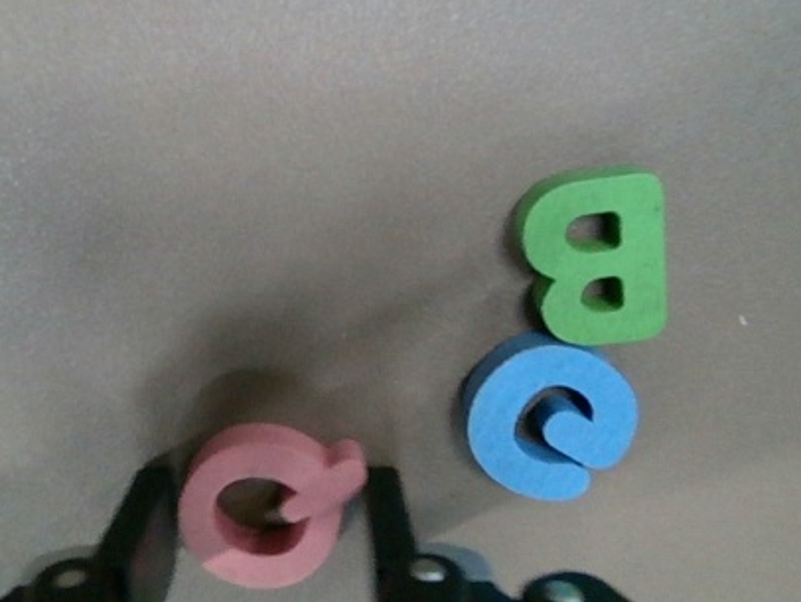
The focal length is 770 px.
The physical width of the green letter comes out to 24 millimetres.
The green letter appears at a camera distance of 143 millimetres.
